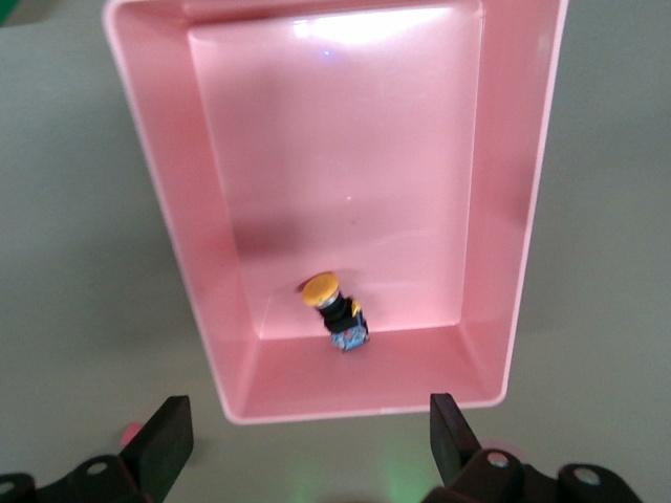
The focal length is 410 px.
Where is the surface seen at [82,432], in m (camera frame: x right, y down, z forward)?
(-0.325, 0.228, 0.511)

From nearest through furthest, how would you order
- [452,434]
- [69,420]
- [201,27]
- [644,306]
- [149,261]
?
[452,434]
[201,27]
[149,261]
[644,306]
[69,420]

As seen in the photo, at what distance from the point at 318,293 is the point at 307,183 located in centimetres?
10.1

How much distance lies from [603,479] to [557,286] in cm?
35.9

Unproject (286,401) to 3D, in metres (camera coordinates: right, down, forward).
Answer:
(-0.047, 0.136, 0.369)

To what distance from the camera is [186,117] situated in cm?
29.5

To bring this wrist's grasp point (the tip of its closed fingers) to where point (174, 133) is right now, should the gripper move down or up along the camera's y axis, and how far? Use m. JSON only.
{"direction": "up", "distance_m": 0.142}

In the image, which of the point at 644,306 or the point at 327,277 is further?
the point at 644,306

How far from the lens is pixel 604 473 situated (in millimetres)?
95

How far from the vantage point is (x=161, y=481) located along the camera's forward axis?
0.407ft

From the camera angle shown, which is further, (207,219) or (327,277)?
(327,277)

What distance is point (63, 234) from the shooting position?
14.82 inches

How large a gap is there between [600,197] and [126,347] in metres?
0.502

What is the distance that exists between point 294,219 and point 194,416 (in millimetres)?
300

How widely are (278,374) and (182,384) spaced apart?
148 mm

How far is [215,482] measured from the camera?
0.567m

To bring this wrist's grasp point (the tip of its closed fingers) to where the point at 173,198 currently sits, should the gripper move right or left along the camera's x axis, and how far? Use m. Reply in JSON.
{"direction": "left", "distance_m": 0.100}

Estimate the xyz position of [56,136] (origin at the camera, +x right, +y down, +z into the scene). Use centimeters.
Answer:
(-23.4, -9.7, 33.3)

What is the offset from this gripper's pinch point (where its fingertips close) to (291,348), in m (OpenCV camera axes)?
(-0.037, 0.040, 0.262)

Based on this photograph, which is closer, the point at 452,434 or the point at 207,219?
the point at 452,434

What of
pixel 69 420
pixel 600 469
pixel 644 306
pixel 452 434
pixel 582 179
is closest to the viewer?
pixel 600 469

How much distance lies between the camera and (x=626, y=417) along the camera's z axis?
510 mm

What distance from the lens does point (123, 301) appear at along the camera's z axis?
0.414 meters

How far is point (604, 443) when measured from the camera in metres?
0.535

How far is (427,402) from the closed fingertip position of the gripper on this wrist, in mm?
224

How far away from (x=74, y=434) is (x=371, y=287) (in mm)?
431

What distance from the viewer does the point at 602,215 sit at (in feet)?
1.224
